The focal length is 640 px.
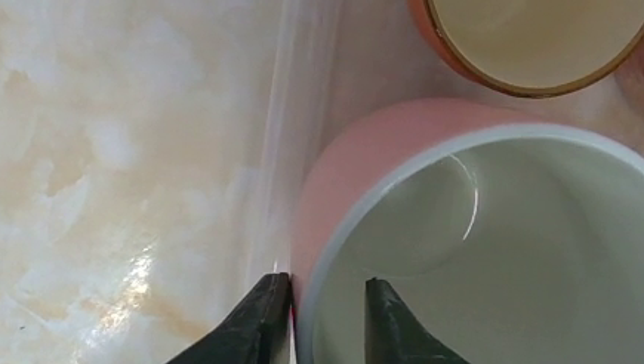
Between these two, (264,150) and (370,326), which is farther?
(264,150)

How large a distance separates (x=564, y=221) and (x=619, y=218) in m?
0.022

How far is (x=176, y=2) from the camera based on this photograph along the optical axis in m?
0.200

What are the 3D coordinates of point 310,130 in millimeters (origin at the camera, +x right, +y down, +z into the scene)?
(-4, -17, 213)

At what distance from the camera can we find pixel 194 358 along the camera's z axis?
0.307 feet

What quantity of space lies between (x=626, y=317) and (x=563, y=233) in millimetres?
30

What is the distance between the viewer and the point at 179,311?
22.1 cm

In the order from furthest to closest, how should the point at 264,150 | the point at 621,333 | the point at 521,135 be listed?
the point at 264,150 → the point at 621,333 → the point at 521,135

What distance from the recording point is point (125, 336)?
22.1cm

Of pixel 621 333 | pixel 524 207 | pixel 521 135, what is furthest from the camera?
pixel 524 207

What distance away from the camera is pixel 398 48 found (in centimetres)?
21.2

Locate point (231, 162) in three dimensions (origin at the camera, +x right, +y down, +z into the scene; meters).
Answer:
(-0.030, -0.006, 0.213)

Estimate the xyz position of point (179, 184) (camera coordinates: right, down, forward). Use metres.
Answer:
(-0.047, 0.001, 0.212)

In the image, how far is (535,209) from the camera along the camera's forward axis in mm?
186

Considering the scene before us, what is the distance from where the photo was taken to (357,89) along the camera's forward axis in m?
0.213

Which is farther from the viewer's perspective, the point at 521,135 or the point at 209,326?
the point at 209,326

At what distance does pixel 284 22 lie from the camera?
0.674ft

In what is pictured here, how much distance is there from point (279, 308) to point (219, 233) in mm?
98

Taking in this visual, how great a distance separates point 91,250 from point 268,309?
0.117 meters

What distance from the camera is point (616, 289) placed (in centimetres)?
15.7

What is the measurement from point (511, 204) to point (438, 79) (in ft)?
0.161

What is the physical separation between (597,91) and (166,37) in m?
0.146

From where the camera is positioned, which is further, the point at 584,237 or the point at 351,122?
the point at 351,122
